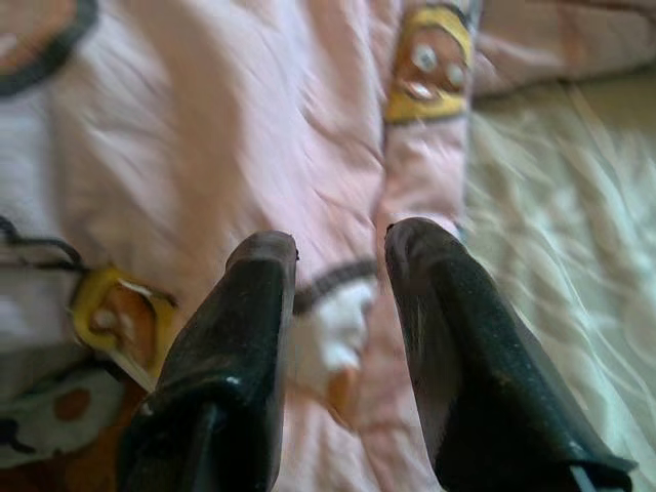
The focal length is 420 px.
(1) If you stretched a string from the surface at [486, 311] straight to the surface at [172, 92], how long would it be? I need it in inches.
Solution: 6.1 inches
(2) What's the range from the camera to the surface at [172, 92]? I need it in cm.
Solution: 16.9 centimeters
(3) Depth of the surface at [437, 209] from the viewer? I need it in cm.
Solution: 19.7 centimeters
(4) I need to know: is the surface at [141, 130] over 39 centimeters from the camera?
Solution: nope
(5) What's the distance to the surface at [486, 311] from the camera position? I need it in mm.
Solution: 61 millimeters
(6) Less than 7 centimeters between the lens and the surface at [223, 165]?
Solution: nope
